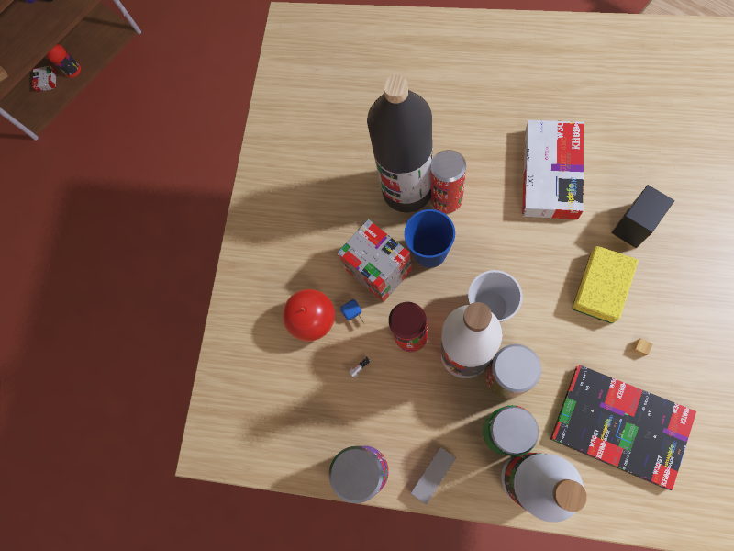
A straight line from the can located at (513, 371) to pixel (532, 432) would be 8.2 cm long.
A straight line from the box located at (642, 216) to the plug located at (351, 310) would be 46.5 cm long.
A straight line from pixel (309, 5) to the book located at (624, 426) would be 92.9 cm long.
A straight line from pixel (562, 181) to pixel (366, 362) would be 42.8 cm long.
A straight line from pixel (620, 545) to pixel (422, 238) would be 119.3 cm long.
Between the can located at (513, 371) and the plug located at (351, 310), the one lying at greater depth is the plug.
